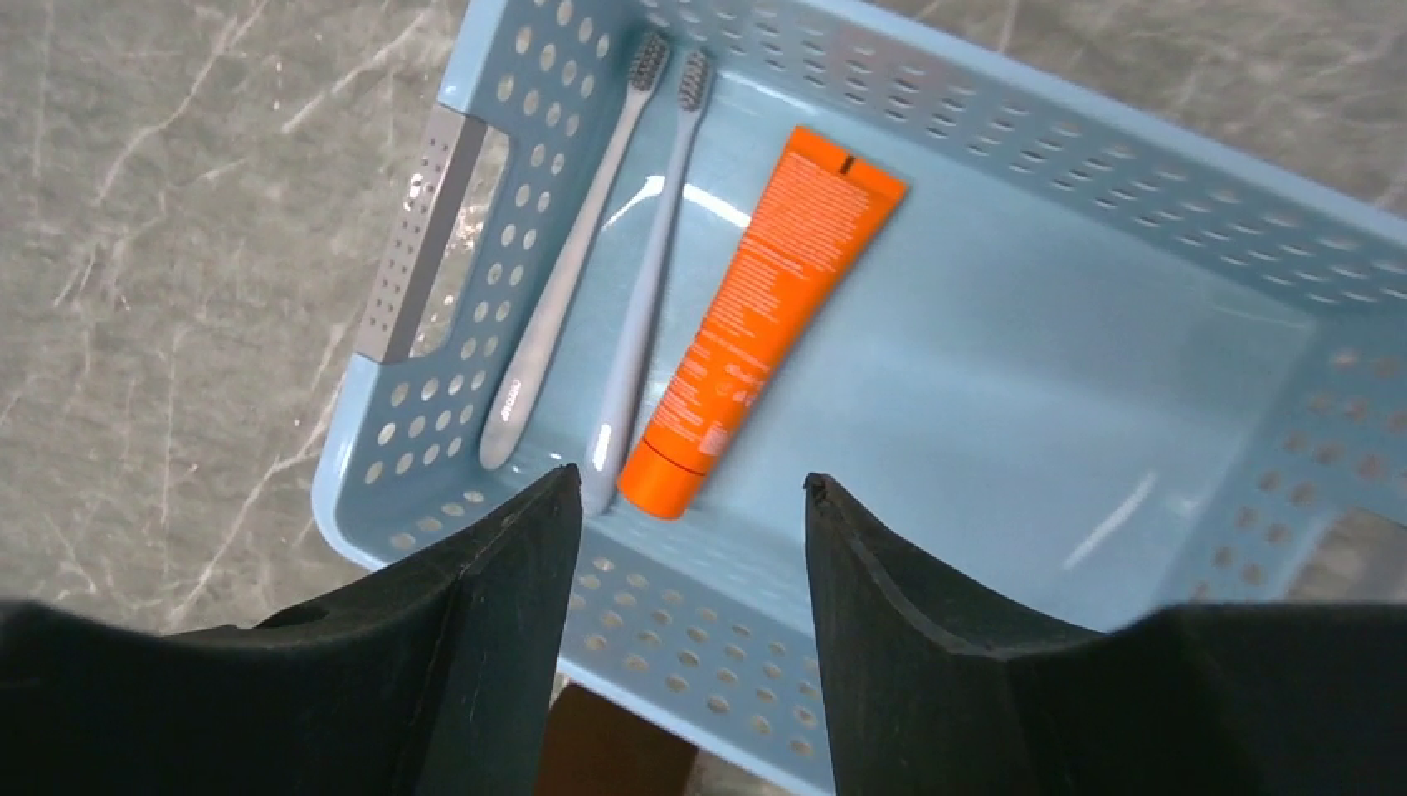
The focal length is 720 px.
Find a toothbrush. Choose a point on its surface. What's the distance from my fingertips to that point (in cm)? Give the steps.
Where the fingertips would meet: at (688, 485), depth ~ 14.9 cm
Toothbrush: at (608, 446), depth ~ 29.2 cm
Ahead = object depth - fingertip depth = 29.2 - 14.9 = 14.3 cm
Right of the fingertips ~ -3.8 cm
Down from the fingertips ~ 0.2 cm
Total distance = sqrt(ahead**2 + right**2 + down**2) = sqrt(14.3**2 + (-3.8)**2 + 0.2**2) = 14.8 cm
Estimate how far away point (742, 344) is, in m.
0.258
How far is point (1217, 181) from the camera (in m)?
0.182
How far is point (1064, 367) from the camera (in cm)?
26.3
